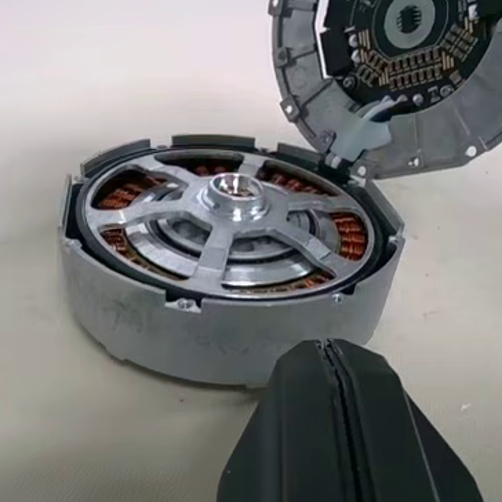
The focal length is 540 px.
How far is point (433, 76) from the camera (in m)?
0.150
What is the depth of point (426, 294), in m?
0.176
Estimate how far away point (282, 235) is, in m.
0.143
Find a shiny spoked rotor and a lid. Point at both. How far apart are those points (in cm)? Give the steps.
Shiny spoked rotor: pixel (229, 224), depth ≈ 14.4 cm
Lid: pixel (407, 76), depth ≈ 15.3 cm
Offset in the image plane ≈ 6.7 cm
Depth offset = 15.3 - 14.4 = 0.9 cm
Distance = √(offset in the image plane² + depth offset²) = √(6.7² + 0.9²) = 6.8 cm
